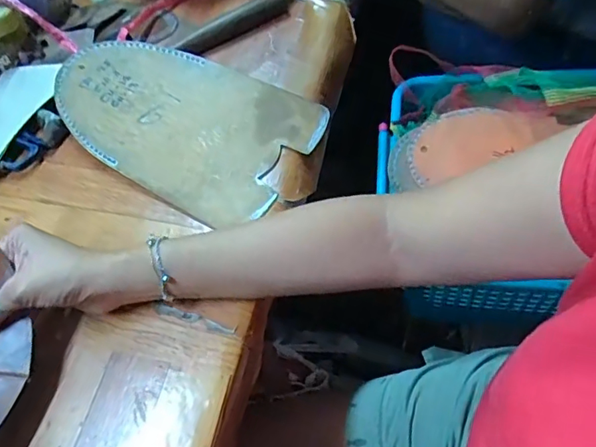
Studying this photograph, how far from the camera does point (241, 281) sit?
0.403 meters

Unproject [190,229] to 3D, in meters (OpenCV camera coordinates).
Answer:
(-0.099, 0.005, 0.469)

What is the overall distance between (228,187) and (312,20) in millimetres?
259

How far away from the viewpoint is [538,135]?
58.7 centimetres

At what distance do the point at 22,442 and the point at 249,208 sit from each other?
25.7 centimetres

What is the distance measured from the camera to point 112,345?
16.20 inches

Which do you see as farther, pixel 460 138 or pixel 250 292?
pixel 460 138

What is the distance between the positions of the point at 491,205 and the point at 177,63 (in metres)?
0.394

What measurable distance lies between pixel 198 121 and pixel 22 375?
0.284 metres

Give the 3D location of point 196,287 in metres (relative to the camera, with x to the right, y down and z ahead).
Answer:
(-0.080, 0.050, 0.401)

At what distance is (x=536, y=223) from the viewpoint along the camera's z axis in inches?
11.92

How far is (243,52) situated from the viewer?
0.588 m

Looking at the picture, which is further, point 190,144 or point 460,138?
point 460,138

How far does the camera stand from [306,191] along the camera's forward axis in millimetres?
495

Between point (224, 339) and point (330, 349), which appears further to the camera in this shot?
point (330, 349)

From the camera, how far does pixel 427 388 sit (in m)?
0.526

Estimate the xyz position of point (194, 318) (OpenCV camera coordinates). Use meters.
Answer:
(-0.085, 0.078, 0.419)

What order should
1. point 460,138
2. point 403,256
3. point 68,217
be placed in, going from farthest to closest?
point 460,138
point 68,217
point 403,256

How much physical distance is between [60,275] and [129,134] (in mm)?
196

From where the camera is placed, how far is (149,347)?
40.9 centimetres

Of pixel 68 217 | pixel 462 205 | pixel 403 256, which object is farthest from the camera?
pixel 68 217

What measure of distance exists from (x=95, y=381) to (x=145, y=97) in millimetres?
299

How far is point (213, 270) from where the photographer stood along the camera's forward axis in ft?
1.295
